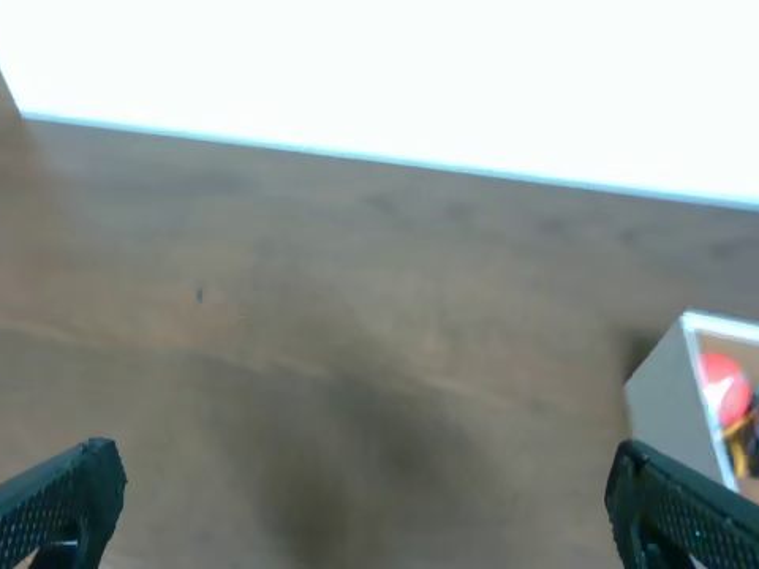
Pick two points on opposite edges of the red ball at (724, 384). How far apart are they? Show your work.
Actual span ≈ 4.9 cm
Edge pixels: (714, 353), (736, 419)
Apparent span = √((736 − 714)² + (419 − 353)²) = 70 px
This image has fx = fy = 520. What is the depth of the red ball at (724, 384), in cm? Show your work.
Depth = focal length × actual span / apparent span = 520 × 4.9 / 70 = 36.4 cm
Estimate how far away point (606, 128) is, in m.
0.609
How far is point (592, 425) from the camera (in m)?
0.430
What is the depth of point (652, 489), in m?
0.080
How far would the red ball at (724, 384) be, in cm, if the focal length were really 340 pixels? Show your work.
Depth = focal length × actual span / apparent span = 340 × 4.9 / 70 = 23.8 cm
